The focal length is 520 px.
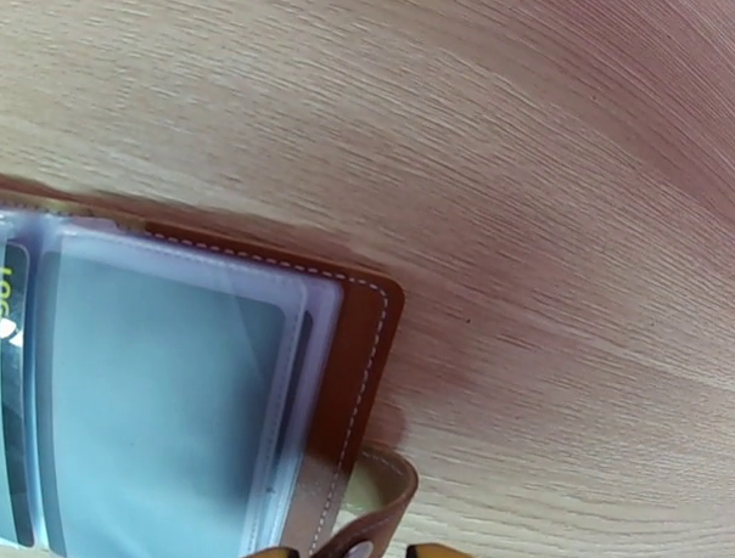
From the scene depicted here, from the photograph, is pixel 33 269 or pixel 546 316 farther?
pixel 546 316

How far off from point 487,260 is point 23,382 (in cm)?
11.0

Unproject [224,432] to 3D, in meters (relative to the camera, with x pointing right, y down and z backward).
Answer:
(-0.029, 0.031, -0.098)

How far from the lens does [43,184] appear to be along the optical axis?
0.316 feet

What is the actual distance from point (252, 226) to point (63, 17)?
2.70 inches

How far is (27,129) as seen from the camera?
0.093 m

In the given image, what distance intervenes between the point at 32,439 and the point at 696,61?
0.201 meters

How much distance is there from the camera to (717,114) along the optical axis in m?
0.117

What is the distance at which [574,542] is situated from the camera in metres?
0.145

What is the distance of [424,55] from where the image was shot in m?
0.103

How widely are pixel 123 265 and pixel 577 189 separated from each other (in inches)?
4.03

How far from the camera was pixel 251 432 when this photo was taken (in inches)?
3.90

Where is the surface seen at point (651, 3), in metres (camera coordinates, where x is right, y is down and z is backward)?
(0.078, -0.077, -0.107)

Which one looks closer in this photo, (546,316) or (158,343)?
(158,343)

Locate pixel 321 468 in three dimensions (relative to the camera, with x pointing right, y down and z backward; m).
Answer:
(-0.010, 0.043, -0.110)

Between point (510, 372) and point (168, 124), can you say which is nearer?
point (168, 124)

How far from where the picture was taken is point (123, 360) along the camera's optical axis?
0.094 meters

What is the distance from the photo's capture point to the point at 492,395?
0.409 ft

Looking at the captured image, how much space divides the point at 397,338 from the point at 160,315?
0.053 meters

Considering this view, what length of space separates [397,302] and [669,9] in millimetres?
114

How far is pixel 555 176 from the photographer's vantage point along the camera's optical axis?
11.4cm
